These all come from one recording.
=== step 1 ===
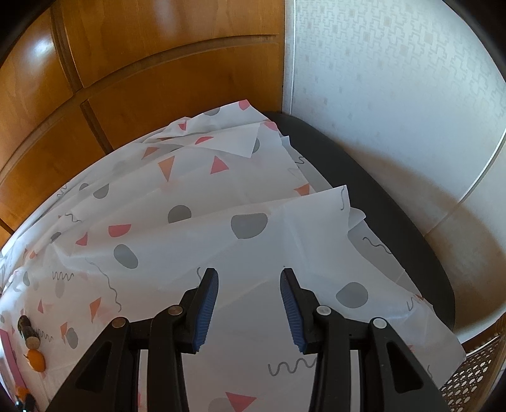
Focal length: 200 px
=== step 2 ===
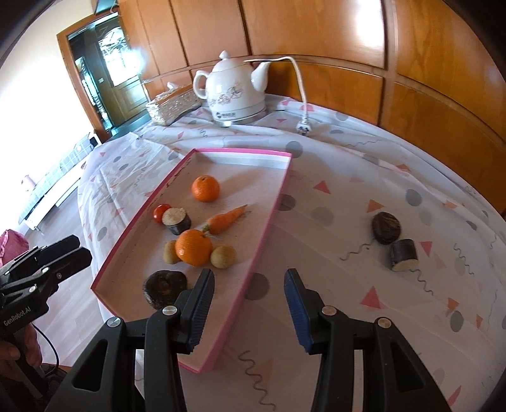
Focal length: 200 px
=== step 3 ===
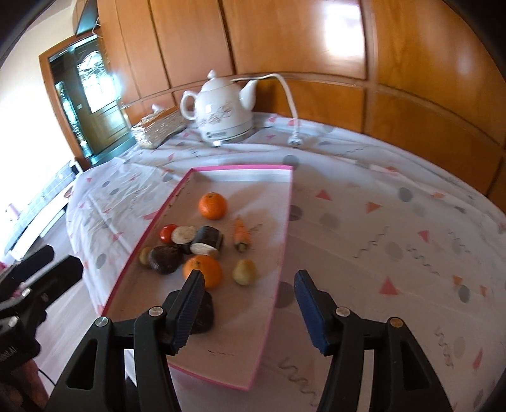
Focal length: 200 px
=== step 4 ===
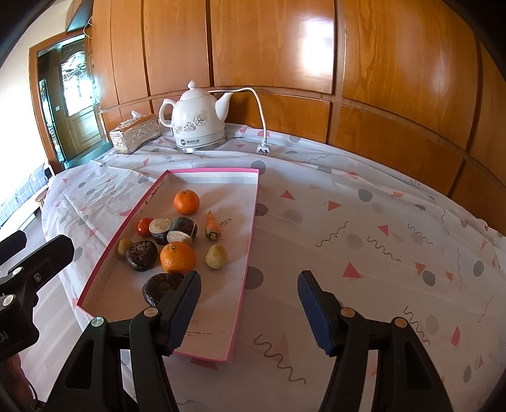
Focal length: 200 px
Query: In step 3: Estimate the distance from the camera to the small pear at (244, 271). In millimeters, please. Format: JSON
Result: {"result_mm": 192}
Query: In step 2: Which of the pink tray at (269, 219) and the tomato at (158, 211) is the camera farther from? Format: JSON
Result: {"result": "tomato"}
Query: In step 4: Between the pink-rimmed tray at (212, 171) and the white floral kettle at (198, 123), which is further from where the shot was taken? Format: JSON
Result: {"result": "white floral kettle"}
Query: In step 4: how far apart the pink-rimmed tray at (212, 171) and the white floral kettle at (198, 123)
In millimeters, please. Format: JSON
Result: {"result_mm": 191}
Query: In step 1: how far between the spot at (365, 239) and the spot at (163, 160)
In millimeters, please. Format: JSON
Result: {"result_mm": 282}
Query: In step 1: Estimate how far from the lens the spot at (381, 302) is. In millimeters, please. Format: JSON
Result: {"result_mm": 138}
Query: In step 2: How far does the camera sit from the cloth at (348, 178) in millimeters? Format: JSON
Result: {"result_mm": 276}
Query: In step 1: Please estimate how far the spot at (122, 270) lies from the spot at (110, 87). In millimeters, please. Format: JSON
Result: {"result_mm": 285}
